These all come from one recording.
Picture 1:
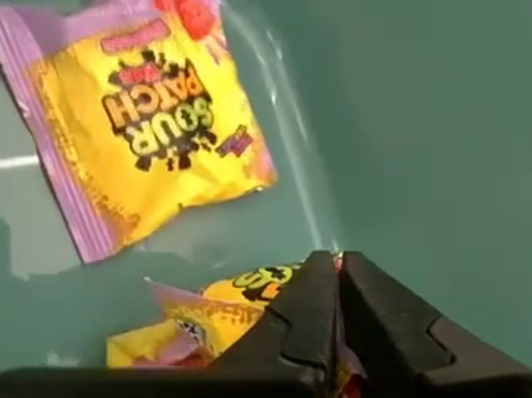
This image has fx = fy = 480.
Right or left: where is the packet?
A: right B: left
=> B
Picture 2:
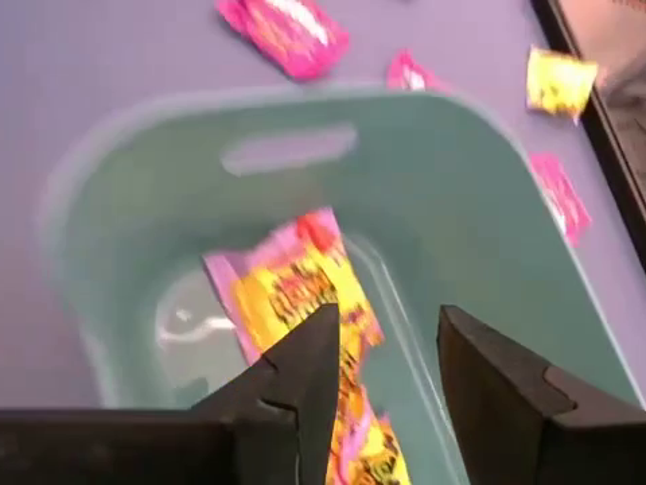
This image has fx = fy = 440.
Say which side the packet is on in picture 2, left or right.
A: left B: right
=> B
